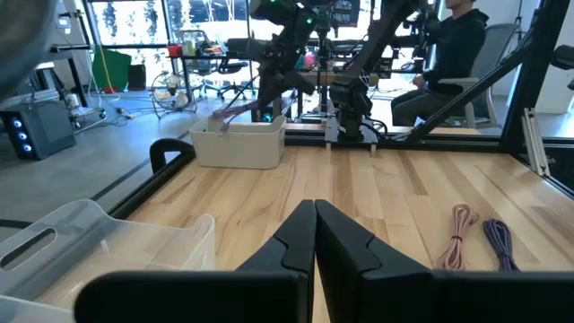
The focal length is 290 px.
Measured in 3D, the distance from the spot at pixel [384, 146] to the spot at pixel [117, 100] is 4429 millimeters.
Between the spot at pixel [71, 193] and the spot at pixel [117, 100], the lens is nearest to the spot at pixel [71, 193].
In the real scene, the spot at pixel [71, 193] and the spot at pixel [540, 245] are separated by 2640 millimeters, point to point.
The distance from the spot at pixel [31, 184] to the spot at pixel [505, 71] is 3014 millimeters.
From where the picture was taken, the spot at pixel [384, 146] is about 710 millimeters away.
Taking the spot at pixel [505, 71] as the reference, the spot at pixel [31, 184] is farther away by 1674 millimeters.
